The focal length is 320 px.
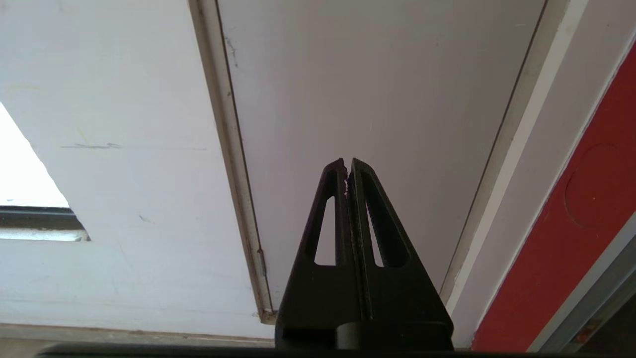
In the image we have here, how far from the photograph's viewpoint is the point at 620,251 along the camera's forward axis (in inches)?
19.48

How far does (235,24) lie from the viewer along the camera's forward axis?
54.6cm

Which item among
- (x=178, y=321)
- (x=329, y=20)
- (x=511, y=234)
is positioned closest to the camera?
(x=329, y=20)

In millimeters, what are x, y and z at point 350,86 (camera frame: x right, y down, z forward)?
(57, -178, 597)

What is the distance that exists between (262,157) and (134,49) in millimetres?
301

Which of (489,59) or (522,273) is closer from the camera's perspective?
(489,59)

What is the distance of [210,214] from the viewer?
2.570 feet

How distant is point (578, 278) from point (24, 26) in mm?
1055

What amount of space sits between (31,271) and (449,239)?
1244 millimetres

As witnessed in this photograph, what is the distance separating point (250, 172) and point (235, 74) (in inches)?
8.73

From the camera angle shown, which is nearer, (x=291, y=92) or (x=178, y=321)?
(x=291, y=92)

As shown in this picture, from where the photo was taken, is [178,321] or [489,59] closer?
[489,59]

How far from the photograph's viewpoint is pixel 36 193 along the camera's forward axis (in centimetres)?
90.8

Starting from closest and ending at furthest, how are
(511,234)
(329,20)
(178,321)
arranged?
(329,20) < (511,234) < (178,321)

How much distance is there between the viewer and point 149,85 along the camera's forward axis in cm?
59.3

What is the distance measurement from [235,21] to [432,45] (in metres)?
0.333

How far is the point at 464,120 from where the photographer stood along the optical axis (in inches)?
24.48

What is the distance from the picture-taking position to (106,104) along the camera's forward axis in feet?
2.041

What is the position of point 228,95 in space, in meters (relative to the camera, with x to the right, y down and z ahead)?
(-0.174, -0.171, 0.625)

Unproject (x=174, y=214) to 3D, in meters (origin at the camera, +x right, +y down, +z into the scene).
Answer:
(-0.354, 0.074, 0.792)

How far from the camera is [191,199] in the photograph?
29.84 inches

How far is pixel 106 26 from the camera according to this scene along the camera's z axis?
535 mm

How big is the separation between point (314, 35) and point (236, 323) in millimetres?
943
